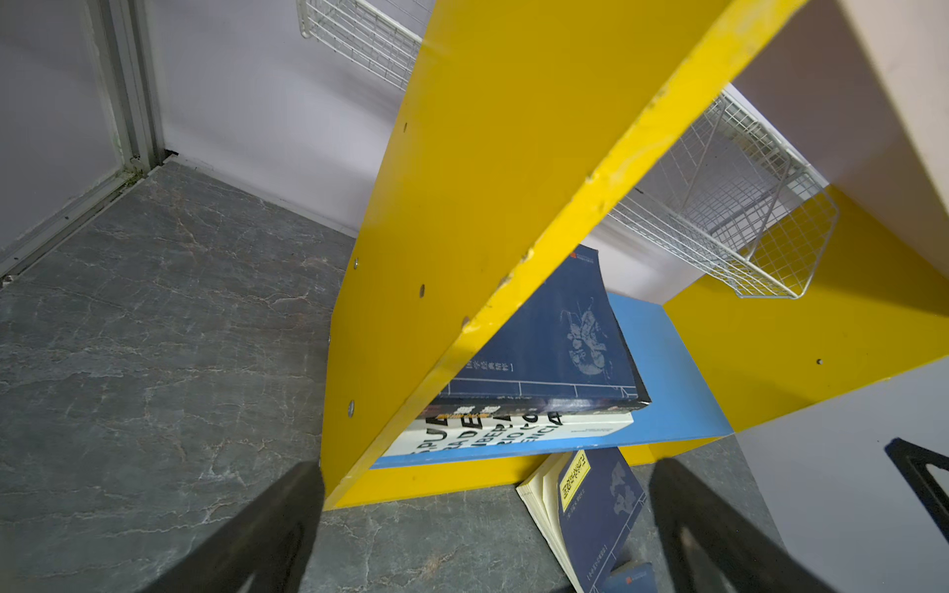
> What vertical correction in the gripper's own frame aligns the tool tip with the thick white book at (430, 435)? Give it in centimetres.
7.9 centimetres down.
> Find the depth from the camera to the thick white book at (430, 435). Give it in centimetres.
20.6 centimetres.
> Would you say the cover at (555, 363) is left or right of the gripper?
Right.
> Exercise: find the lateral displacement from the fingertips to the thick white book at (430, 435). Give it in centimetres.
2.9 centimetres left.
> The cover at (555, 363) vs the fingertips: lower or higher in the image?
Higher.
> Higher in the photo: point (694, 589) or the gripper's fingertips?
The gripper's fingertips.
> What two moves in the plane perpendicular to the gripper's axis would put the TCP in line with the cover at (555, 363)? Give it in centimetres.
5.6 centimetres right; 6.1 centimetres down.
